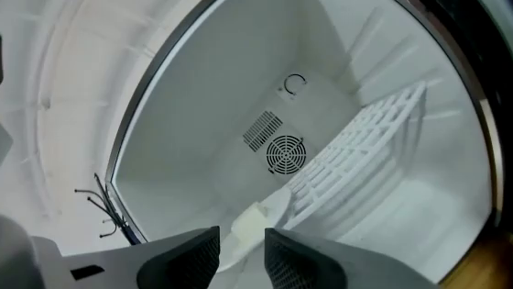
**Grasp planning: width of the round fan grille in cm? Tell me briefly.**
I'd put it at 8.8 centimeters.

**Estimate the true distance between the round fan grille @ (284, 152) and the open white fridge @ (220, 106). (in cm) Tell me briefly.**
My estimate is 16.4 centimeters.

